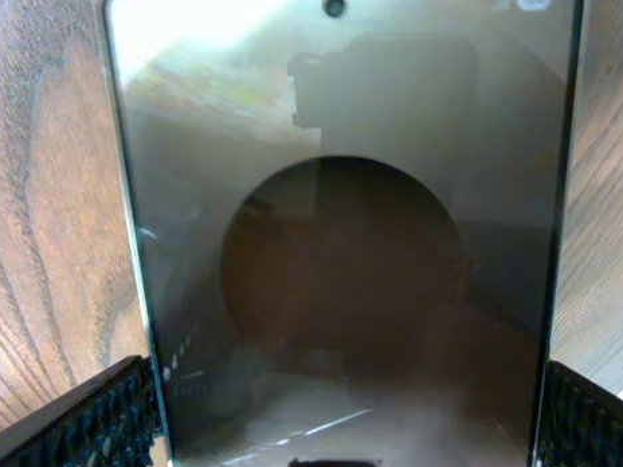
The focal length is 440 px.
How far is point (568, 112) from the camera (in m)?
0.075
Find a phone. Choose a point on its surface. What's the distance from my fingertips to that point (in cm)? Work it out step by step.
Where the fingertips would meet: pixel (350, 384), depth ≈ 9.5 cm
Phone: pixel (344, 116), depth ≈ 7.7 cm
Ahead = object depth - fingertip depth = 7.7 - 9.5 = -1.8 cm
Right of the fingertips ≈ -0.1 cm
Down from the fingertips ≈ -5.4 cm
Total distance = √(ahead² + right² + down²) = √((-1.8)² + (-0.1)² + (-5.4)²) = 5.7 cm
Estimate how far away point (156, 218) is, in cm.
8.2
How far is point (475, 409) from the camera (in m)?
0.089
